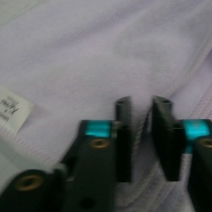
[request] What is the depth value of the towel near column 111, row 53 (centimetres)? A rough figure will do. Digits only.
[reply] 18
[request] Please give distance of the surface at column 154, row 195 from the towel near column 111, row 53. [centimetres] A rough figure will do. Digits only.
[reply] 13
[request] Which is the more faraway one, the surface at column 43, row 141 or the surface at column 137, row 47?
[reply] surface at column 137, row 47
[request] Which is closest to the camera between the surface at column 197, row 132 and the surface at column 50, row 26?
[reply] surface at column 197, row 132
